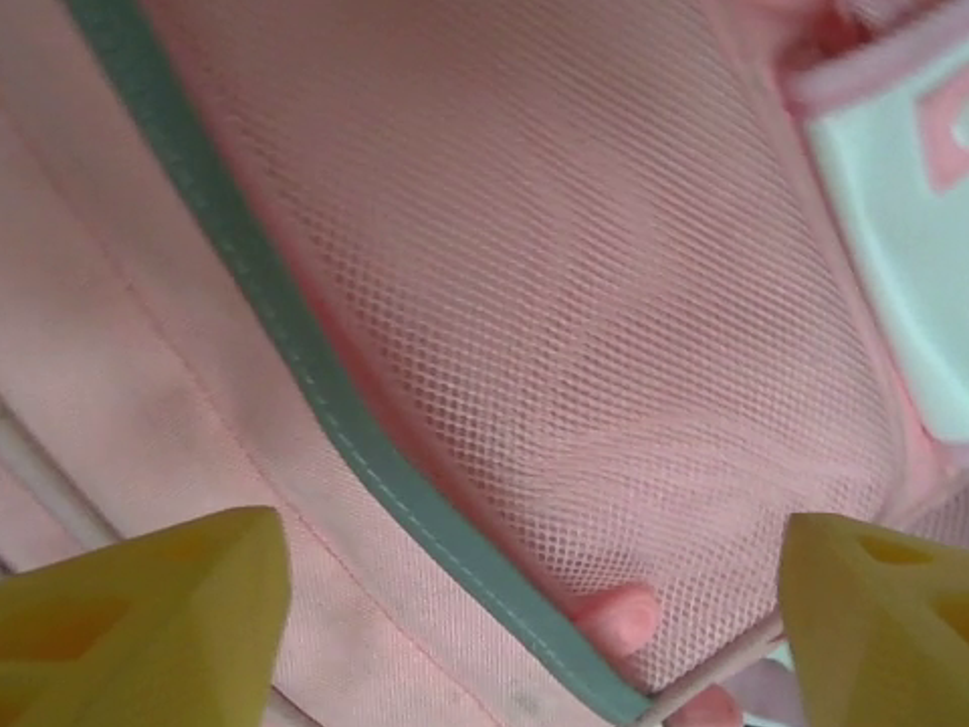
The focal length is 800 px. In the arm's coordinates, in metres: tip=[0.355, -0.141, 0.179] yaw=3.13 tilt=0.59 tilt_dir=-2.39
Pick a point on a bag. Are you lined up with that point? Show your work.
Bag: pixel (546, 182)
Where the gripper would land: (414, 446)
Error right in the picture ≈ 0.024 m
Error up in the picture ≈ 0.044 m
Picture right, in the arm's axes = (cos(yaw), sin(yaw)) = (cos(3.13), sin(3.13)) = (-1.000, 0.012)
Picture up, in the arm's axes = (-sin(yaw), cos(yaw)) = (-0.012, -1.000)
Move = error right · picture right + error up · picture up = 0.024 · (-1.000, 0.012) + 0.044 · (-0.012, -1.000) = (-0.025, -0.044) m
Target = tip + move = (0.355, -0.141) + (-0.025, -0.044) = (0.330, -0.185) m
Length of the move = √((-0.025)² + (-0.044)²) = 0.051 m
Lined up (within 0.02 m)? 0.051 ≥ 0.02, so no
